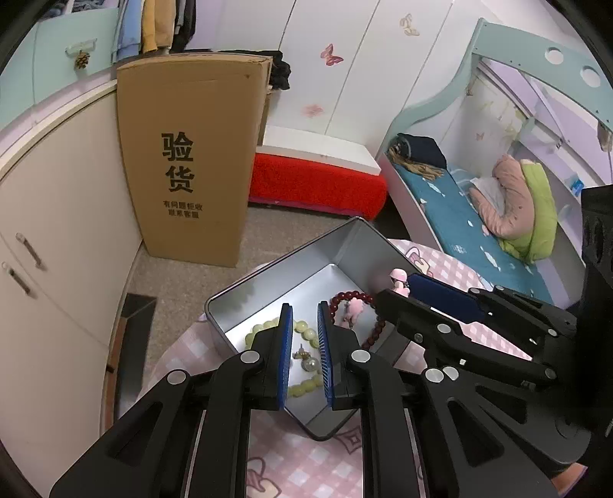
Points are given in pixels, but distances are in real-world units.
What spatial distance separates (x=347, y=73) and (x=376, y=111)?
29.8 cm

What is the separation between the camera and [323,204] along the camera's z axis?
1.28m

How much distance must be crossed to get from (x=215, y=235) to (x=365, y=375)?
2.963 feet

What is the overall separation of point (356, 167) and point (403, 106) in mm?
564

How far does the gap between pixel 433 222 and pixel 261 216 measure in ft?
2.90

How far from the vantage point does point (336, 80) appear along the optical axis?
40.60 inches

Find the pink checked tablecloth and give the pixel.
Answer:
(291, 475)

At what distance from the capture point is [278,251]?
1162 millimetres

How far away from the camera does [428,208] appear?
996 mm

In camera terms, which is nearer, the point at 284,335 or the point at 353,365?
the point at 353,365

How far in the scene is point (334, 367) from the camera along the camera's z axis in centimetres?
7.5

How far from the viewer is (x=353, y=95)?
1.11 meters

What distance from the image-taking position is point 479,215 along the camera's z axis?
1184 mm

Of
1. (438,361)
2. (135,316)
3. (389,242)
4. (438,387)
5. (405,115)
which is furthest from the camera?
(405,115)

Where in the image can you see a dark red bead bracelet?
(354, 299)

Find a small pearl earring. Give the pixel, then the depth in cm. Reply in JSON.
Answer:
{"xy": [308, 362], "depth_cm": 16.8}

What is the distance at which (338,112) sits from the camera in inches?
46.97

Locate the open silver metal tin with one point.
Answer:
(276, 284)

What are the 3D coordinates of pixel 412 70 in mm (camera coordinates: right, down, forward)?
(635, -1074, 947)

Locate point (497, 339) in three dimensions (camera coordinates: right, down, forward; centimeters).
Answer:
(27.5, 11.8, 23.5)

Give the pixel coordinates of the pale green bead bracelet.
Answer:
(303, 330)

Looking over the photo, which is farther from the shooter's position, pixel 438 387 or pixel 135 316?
pixel 135 316
